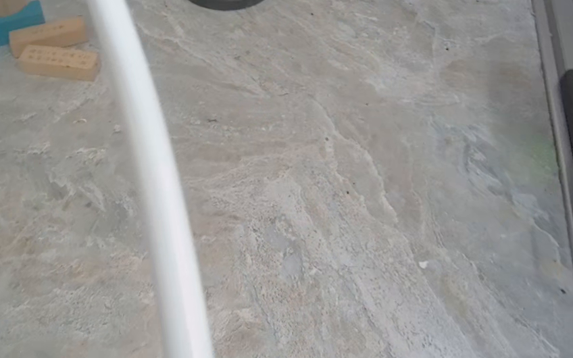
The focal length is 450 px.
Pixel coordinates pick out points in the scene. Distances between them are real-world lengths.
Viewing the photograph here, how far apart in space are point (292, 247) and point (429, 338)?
0.340 ft

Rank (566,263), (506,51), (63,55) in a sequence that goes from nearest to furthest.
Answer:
(566,263)
(63,55)
(506,51)

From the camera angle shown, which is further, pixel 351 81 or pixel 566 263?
pixel 351 81

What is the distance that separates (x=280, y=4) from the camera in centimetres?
50.7

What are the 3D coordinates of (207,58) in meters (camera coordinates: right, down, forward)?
(-0.082, -0.111, 0.443)

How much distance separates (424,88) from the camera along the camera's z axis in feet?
1.493

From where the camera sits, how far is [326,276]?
330 mm

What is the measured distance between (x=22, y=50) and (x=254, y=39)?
23.2cm

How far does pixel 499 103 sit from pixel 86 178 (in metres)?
0.374

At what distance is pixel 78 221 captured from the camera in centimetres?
32.3

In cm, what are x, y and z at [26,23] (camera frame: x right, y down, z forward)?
(-26.3, -14.7, 41.9)

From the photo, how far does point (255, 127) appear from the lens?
1.314ft

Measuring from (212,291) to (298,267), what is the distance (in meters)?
0.064

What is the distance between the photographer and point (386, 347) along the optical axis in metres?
0.308

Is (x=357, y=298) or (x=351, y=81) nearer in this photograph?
(x=357, y=298)

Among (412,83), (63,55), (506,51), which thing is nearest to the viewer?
(63,55)

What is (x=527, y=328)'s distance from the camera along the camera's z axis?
0.332 m

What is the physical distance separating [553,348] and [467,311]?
0.054 metres

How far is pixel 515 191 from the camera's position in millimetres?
398

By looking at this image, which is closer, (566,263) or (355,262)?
(355,262)

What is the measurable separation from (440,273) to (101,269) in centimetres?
24.0

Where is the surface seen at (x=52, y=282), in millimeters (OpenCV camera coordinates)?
(-165, 68, 295)

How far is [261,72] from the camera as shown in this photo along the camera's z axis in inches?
17.40
